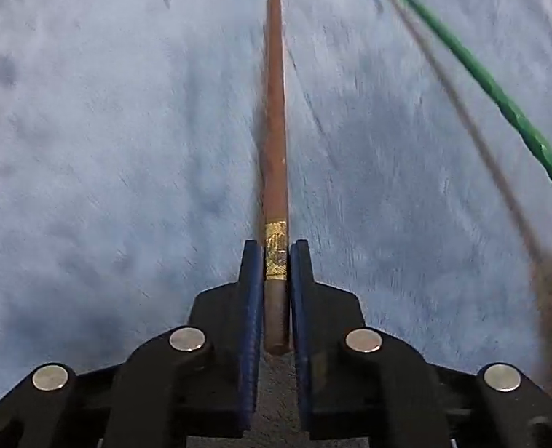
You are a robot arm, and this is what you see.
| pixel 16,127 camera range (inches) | 6.8 |
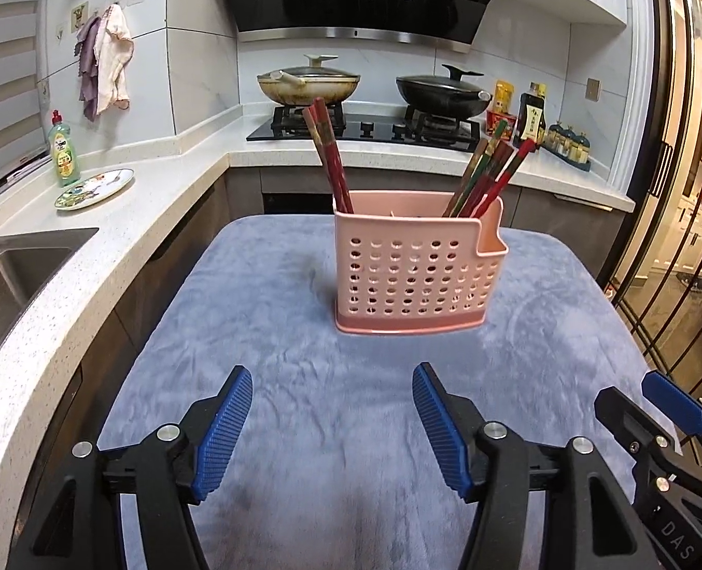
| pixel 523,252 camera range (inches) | 20.4 |
